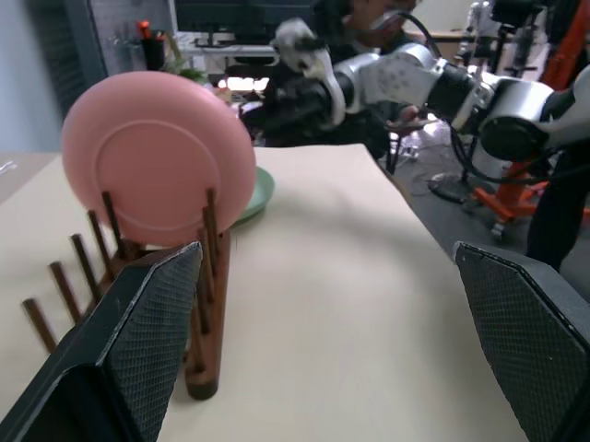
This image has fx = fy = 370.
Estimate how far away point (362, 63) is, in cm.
45.2
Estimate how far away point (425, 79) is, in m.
0.41
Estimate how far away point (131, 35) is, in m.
1.19
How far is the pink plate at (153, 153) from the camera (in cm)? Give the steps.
Actual size ≈ 18.3 cm
Edge pixels: (83, 93), (233, 222)
Apparent size = √((233 − 83)² + (222 − 93)²) = 198 px
Depth = focal length × actual size / apparent size = 370 × 18.3 / 198 = 34.2 cm
